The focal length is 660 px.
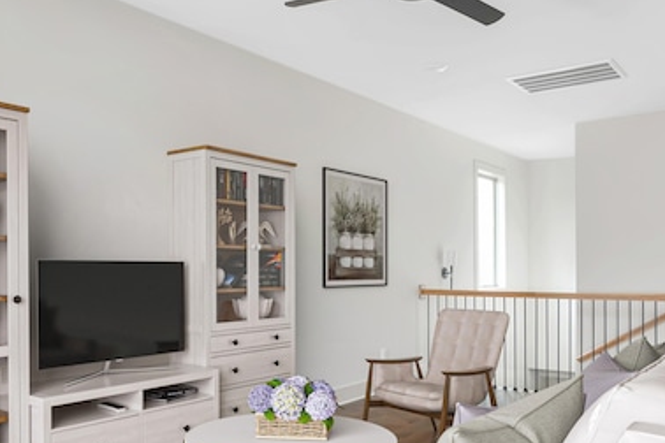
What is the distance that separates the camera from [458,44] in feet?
14.9

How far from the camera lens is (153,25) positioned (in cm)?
401

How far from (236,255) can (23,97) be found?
54.9 inches

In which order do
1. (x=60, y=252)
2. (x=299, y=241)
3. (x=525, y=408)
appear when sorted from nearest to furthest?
(x=525, y=408) → (x=60, y=252) → (x=299, y=241)

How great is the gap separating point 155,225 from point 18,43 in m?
1.18

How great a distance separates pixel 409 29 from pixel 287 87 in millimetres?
1133

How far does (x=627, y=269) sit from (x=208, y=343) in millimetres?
4586

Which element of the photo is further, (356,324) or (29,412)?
(356,324)

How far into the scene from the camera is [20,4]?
3365mm

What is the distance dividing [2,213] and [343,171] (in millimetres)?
3113

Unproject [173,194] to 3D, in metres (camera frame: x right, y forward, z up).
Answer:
(-0.95, 3.96, 0.16)

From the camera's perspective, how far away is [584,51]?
15.4 feet

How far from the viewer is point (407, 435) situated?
14.4ft

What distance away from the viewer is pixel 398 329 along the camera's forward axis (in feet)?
19.9

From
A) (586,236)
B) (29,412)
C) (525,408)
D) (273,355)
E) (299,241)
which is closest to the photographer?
(525,408)

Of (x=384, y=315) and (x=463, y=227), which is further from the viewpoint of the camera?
(x=463, y=227)

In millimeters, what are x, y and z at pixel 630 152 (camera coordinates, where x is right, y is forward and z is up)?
(2881, 6568, 658)

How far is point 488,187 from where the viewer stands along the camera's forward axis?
8288 millimetres

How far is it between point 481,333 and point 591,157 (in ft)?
10.4

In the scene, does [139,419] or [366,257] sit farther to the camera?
[366,257]

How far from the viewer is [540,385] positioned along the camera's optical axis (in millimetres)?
7282

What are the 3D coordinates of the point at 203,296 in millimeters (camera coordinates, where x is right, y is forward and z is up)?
(-731, 3703, -425)

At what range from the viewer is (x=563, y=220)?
29.1 feet
